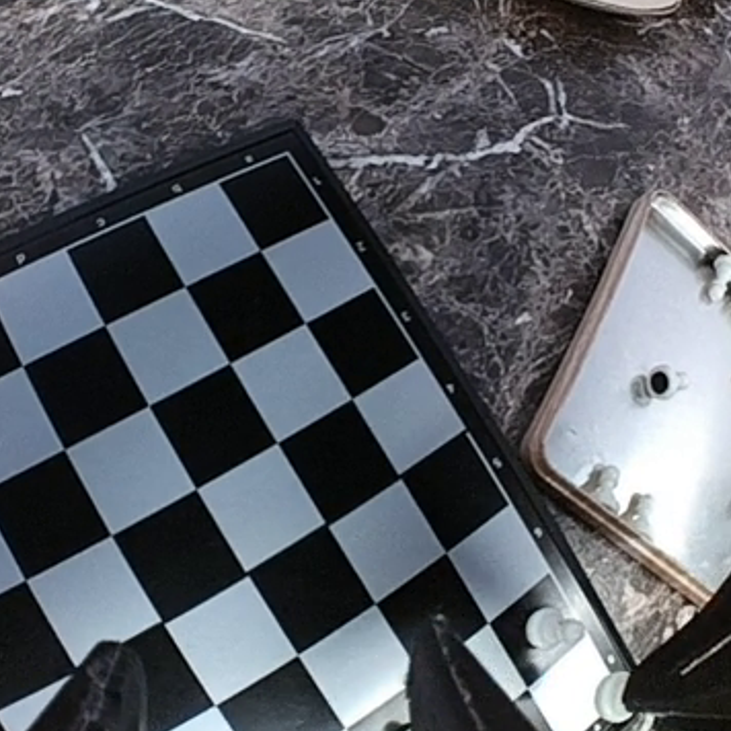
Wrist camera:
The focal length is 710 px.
How far does the arm still need to advance before the fingertips are even with the metal tray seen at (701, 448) in inches? Use a full sentence.
In the pointing direction, the distance still to close between the jaws and the metal tray is 6.7 inches.
Checking alignment with the metal tray: does the arm go left or right? Use a full sentence.
To center on the metal tray, the arm must translate right.
